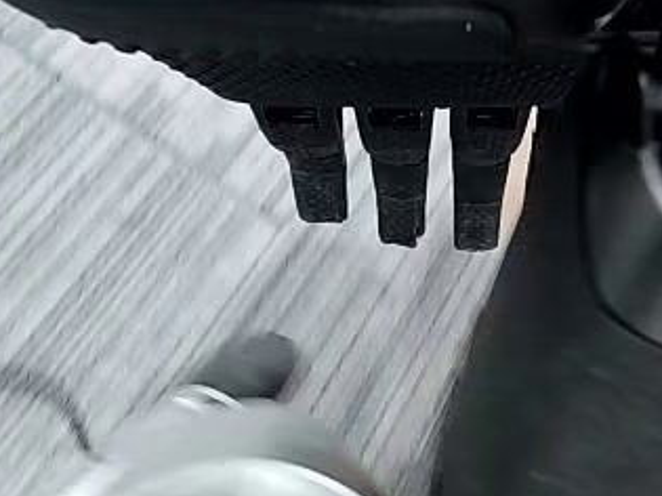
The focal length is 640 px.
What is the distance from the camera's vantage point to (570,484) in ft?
0.275

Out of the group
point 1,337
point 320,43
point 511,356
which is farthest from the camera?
point 1,337

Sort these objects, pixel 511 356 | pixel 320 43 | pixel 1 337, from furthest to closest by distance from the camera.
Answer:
pixel 1 337 → pixel 511 356 → pixel 320 43

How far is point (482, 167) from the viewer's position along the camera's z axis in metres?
0.129

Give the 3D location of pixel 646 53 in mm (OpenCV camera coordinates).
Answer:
(29, -18, 55)

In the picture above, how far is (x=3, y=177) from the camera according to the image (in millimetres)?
609

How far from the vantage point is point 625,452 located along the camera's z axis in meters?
0.074

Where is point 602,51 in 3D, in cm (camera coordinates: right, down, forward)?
(2.6, -1.9, 5.8)

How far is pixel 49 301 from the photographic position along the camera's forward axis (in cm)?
59.6

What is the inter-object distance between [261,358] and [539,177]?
22.05 inches

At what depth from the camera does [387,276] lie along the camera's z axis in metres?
0.655

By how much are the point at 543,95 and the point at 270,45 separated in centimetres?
3.1

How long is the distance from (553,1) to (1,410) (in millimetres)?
607

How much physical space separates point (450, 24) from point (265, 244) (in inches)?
23.13

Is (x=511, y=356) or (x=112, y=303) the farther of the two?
(x=112, y=303)

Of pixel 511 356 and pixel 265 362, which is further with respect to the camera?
pixel 265 362

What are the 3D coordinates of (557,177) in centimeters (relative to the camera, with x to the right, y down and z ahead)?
(2.4, -0.8, 6.5)

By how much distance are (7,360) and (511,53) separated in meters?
0.599

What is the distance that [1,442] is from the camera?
569 mm

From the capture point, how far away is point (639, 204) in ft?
0.183

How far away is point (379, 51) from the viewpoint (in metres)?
0.059

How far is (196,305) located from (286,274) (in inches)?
3.31

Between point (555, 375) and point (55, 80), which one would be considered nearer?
point (555, 375)
